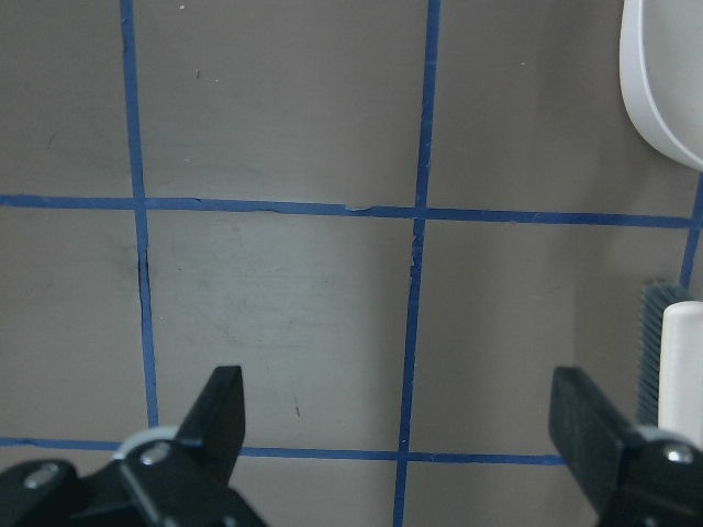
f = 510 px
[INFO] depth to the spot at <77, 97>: 422 mm
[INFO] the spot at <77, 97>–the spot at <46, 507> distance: 421 mm
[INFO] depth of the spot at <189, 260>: 442 mm
